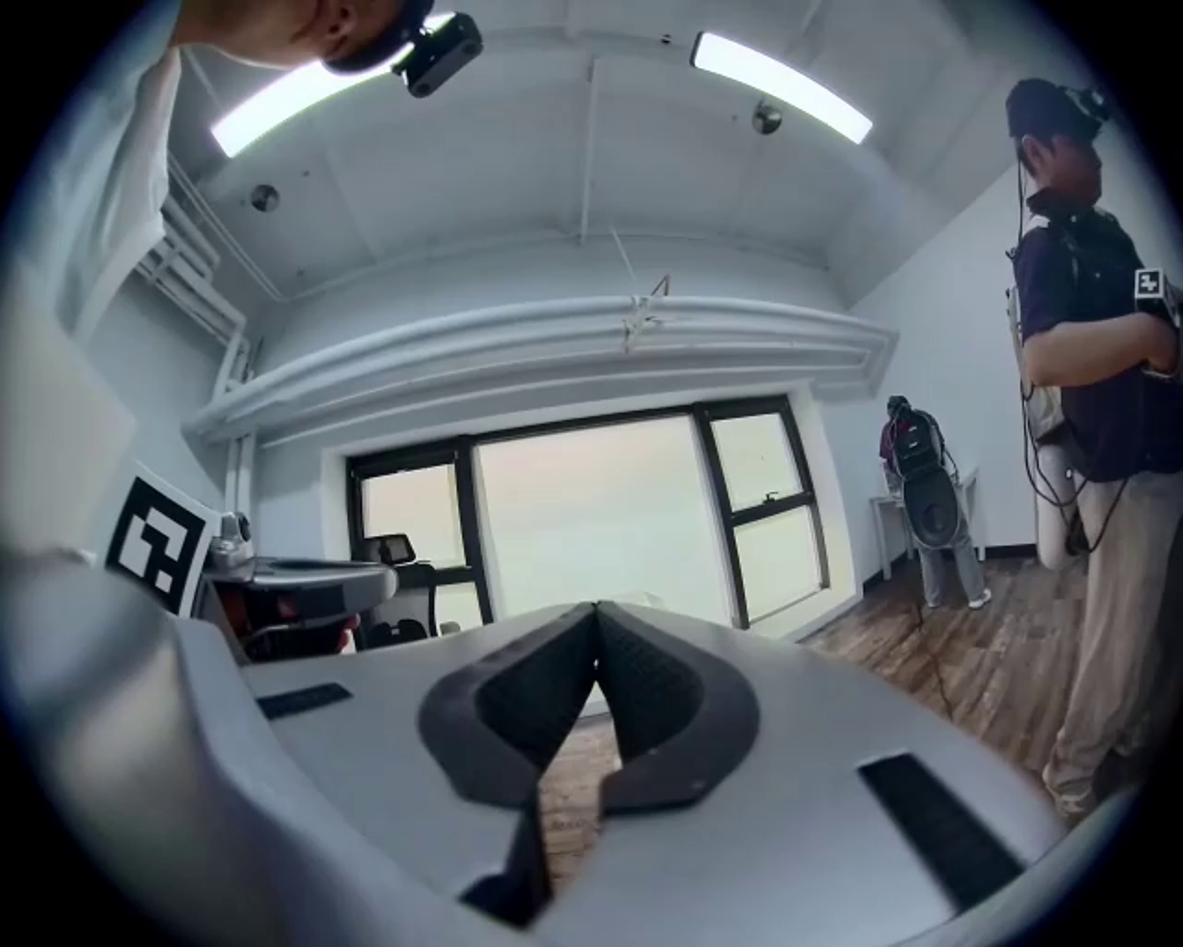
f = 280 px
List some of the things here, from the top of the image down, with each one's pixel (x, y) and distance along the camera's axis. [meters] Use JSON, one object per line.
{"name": "white pipe", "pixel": [520, 324], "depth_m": 1.156}
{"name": "white pipe", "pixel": [732, 343], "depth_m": 1.612}
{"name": "black framed window", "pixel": [424, 492], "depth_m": 1.738}
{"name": "black framed window", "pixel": [769, 518], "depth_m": 1.971}
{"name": "black office chair", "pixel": [407, 616], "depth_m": 1.188}

